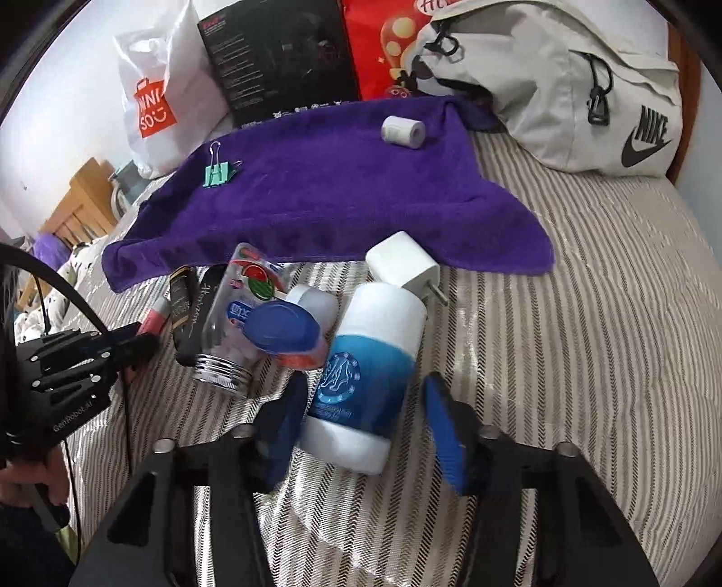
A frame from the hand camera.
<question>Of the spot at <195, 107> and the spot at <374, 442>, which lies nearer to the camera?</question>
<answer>The spot at <374, 442></answer>
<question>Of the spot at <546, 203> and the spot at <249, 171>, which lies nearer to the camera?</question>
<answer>The spot at <546, 203></answer>
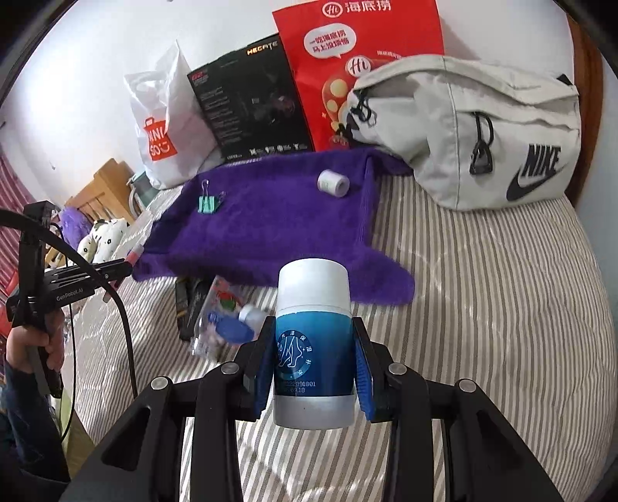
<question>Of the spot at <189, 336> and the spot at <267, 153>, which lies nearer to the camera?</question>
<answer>The spot at <189, 336></answer>
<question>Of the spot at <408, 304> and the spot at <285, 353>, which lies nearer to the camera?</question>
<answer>The spot at <285, 353></answer>
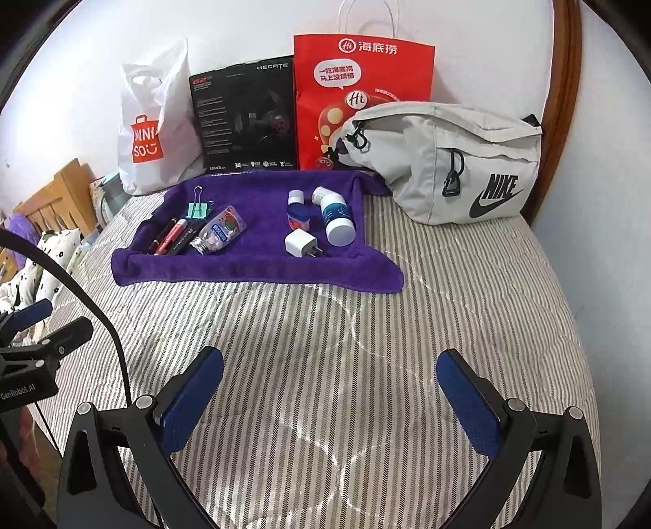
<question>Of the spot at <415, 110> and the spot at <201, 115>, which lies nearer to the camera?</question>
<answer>The spot at <415, 110></answer>
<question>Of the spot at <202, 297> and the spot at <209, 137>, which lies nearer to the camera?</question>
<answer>The spot at <202, 297></answer>
